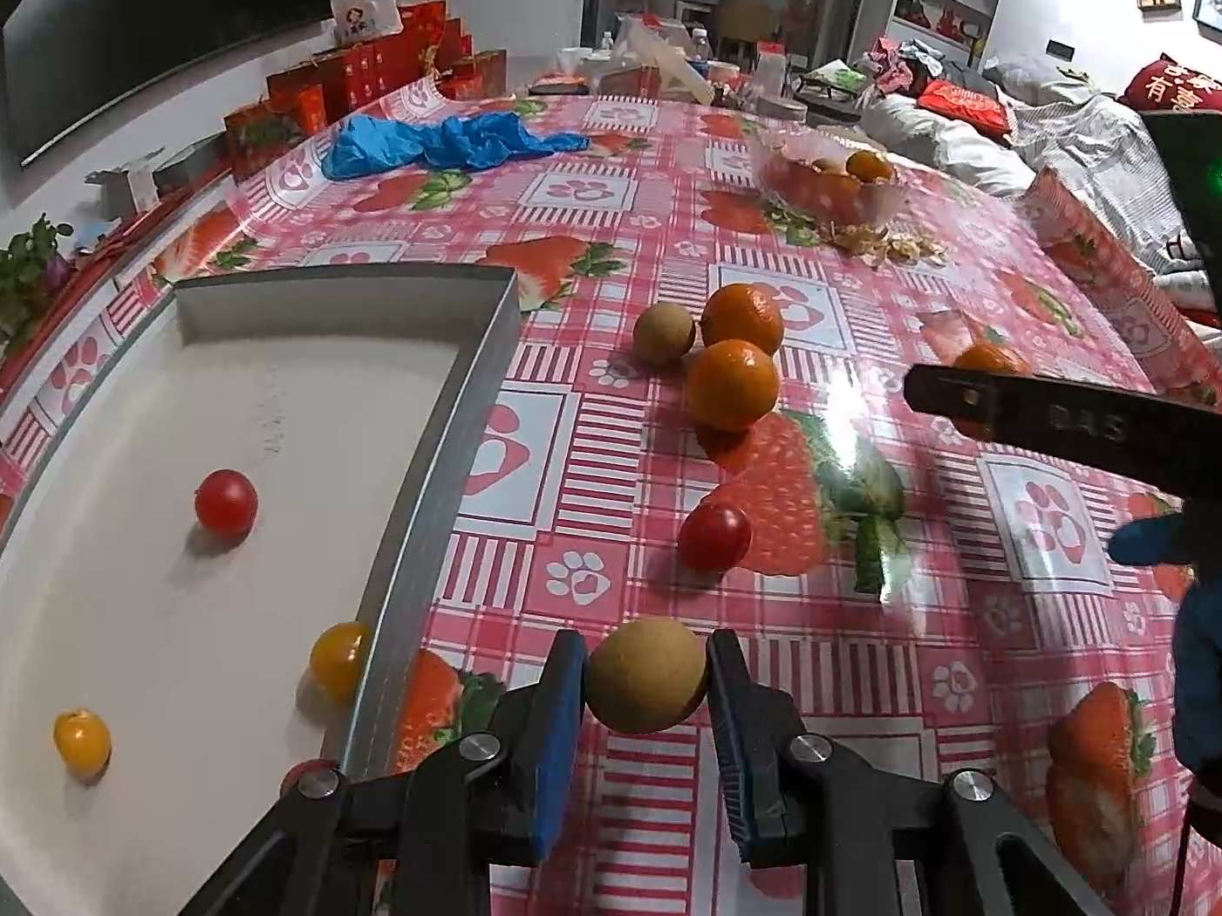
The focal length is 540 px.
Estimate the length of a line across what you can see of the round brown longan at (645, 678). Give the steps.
Physical size ≈ 2.5 cm
Endpoints: (645, 616), (645, 733)
Size in pixels = 733 - 616 = 117 px
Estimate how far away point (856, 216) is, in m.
0.310
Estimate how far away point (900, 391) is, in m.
0.235
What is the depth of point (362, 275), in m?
0.199
